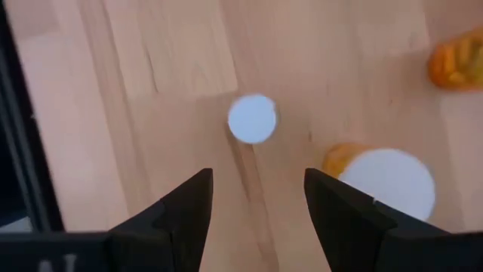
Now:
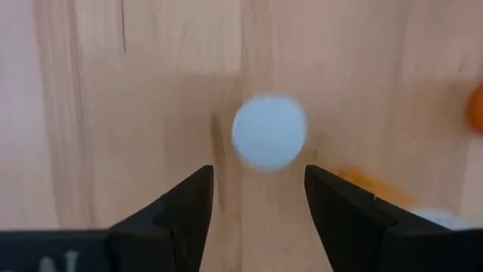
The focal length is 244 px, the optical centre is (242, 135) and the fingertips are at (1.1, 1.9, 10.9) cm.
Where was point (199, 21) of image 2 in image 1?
[202, 59]
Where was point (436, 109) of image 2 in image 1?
[402, 79]
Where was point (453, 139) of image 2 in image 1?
[425, 99]
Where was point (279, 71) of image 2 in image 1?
[266, 80]
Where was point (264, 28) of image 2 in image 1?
[248, 53]
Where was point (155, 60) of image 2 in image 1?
[178, 93]
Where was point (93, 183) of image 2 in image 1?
[150, 189]
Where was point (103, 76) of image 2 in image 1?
[145, 113]
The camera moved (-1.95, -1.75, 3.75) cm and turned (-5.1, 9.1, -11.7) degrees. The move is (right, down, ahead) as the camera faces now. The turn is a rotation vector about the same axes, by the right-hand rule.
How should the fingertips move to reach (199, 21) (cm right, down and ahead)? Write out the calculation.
Same point in image 1: (202, 59)
Lens distortion: small
With the camera's turn undone = (202, 59) rotated by (5.1, -9.1, 11.7) degrees = (179, 20)
Shift in x = 179 − 199 = -20 px
Pixels from centre = 179 − 242 = -63 px
Depth = (focal length × move right − pixels from centre × move ahead) / shift = (244 × (-1.95) − (-63) × 3.75) / (-20) = (-475.8 − (-236.25)) / (-20) = -239.55 / (-20) = 12.0 cm
Right of the camera = (x − centre x) × depth / focal length = (199 − 242) × 12.0 / 244 = -2.1 cm
Down from the camera = (y − centre y) × depth / focal length = (21 − 135) × 12.0 / 244 = -5.6 cm
Offset = (right, down, depth) − fingertips = (-2.1, -5.6, 12.0) − (1.1, 1.9, 10.9) = (-3.2, -7.5, 1.1) cm
Is that point where the fingertips would close? no
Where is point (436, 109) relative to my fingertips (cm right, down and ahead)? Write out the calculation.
Same point in image 1: (402, 79)
Lens distortion: small
With the camera's turn undone = (402, 79) rotated by (5.1, -9.1, 11.7) degrees = (363, 90)
Shift in x = 363 − 436 = -73 px
Pixels from centre = 363 − 242 = 121 px
Depth = (focal length × move right − pixels from centre × move ahead) / shift = (244 × (-1.95) − 121 × 3.75) / (-73) = (-475.8 − 453.75) / (-73) = -929.55 / (-73) = 12.7 cm
Right of the camera ≈ 10.3 cm
Down from the camera ≈ -1.4 cm
Offset = (right, down, depth) − fingertips = (10.3, -1.4, 12.7) − (1.1, 1.9, 10.9) = (9.2, -3.3, 1.8) cm
Is that point where the fingertips would close? no
